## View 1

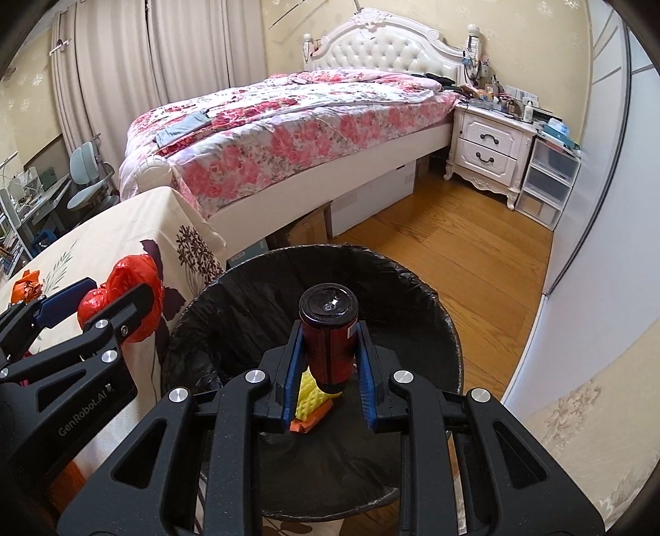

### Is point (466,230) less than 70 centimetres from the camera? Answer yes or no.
No.

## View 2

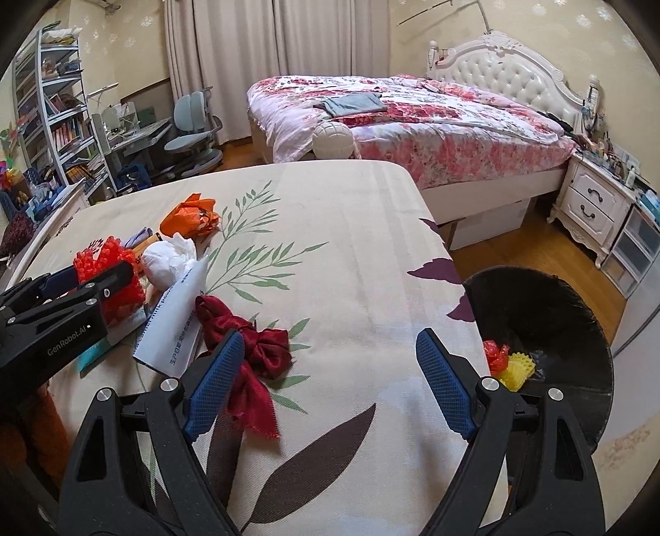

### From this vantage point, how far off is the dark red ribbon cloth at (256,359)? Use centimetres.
12.9 centimetres.

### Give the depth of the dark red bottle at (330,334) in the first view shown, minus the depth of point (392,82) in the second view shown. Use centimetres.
-167.1 centimetres.

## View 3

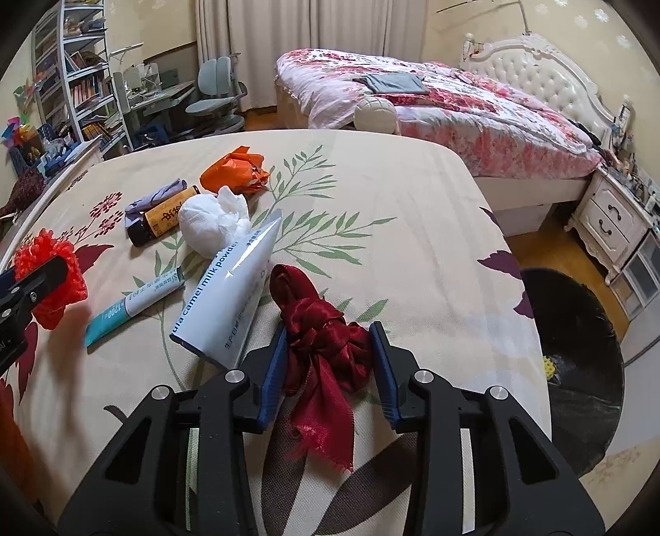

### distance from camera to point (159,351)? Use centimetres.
11.5 centimetres.

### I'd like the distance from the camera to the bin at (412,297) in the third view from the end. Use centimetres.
24.5 centimetres.

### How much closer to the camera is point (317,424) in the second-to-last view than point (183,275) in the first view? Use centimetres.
15.9 centimetres.

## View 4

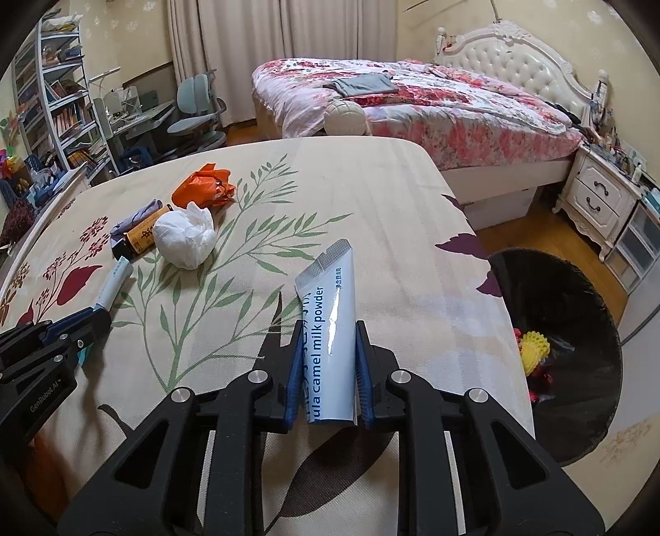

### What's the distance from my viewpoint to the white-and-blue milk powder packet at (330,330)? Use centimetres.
10.4 centimetres.

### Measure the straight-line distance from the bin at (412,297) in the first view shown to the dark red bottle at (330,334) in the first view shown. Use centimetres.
17.1 centimetres.

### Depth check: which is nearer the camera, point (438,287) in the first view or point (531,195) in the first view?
Point (438,287) in the first view.

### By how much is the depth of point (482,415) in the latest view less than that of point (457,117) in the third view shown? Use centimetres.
47.1 centimetres.

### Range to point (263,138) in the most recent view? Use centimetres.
199.1 centimetres.

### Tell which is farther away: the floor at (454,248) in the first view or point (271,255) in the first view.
The floor at (454,248) in the first view.

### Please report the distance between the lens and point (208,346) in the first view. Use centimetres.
24.0 centimetres.

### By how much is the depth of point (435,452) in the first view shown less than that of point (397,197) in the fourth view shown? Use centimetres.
17.6 centimetres.

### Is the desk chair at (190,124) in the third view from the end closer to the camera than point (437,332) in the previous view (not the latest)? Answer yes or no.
No.

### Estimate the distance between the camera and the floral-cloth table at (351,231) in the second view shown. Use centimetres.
22.5 centimetres.

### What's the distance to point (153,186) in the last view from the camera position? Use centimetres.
28.1 centimetres.

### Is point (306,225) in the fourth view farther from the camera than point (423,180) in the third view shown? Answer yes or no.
No.

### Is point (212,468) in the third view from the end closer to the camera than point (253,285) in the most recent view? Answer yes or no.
Yes.

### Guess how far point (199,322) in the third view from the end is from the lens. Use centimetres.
14.5 centimetres.

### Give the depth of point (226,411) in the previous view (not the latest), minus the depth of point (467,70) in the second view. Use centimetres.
-155.1 centimetres.

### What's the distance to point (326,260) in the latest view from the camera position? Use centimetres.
13.1 centimetres.

